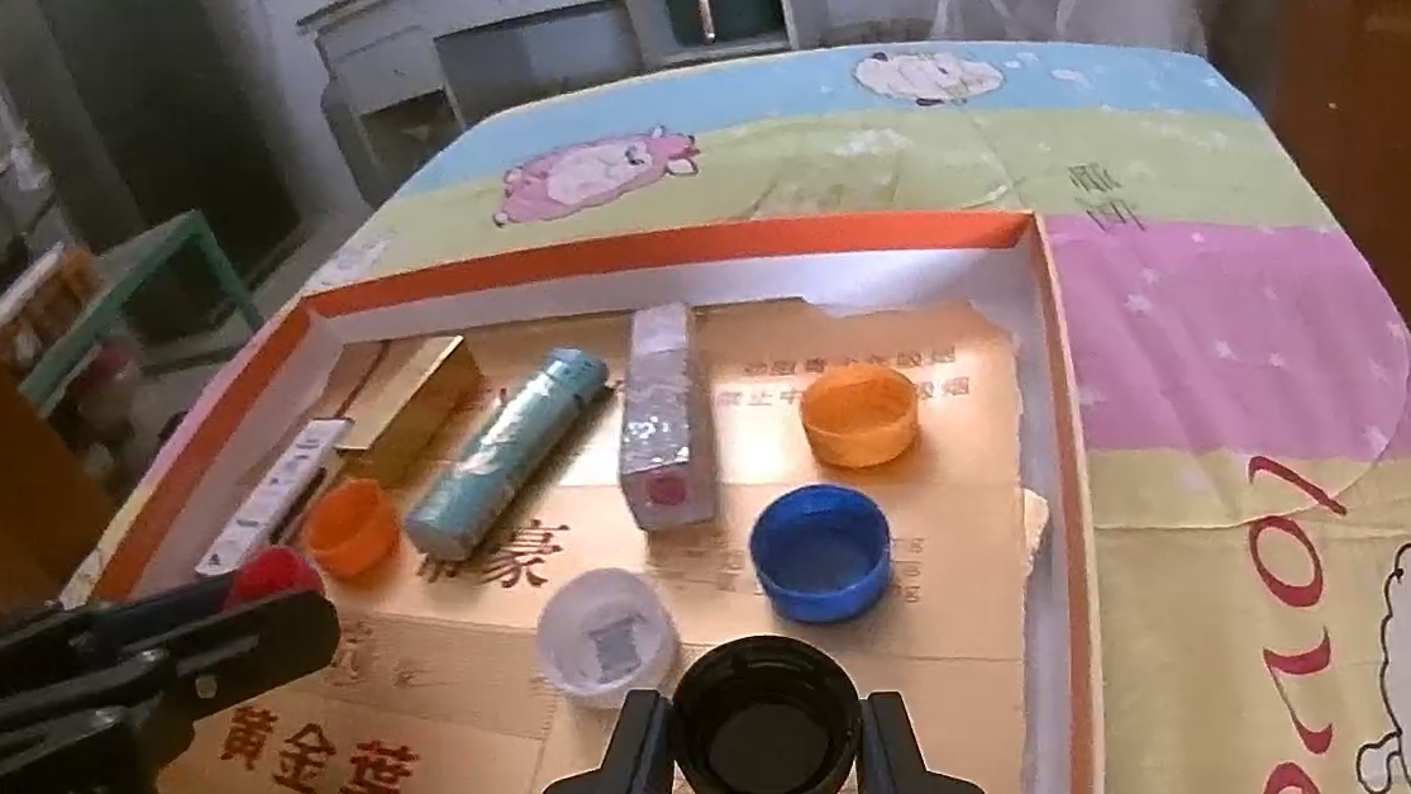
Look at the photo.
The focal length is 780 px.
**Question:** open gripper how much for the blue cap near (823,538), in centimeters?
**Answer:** approx. 3.0 cm

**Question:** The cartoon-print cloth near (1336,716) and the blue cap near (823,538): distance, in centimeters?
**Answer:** approx. 12.5 cm

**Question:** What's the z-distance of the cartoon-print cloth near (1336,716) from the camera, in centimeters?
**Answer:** approx. 13.4 cm

